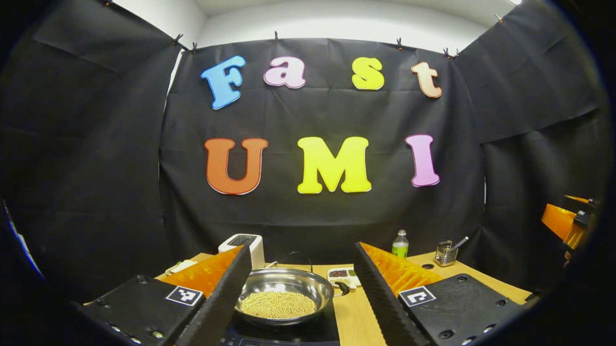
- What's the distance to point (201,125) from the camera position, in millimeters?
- roughly 957 mm
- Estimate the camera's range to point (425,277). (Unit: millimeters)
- roughly 86 mm
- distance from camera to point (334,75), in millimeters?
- roughly 992 mm
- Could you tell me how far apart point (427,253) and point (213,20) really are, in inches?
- roughly 92.9 in
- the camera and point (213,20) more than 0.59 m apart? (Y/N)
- Y
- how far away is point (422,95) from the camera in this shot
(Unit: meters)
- roughly 0.958 m
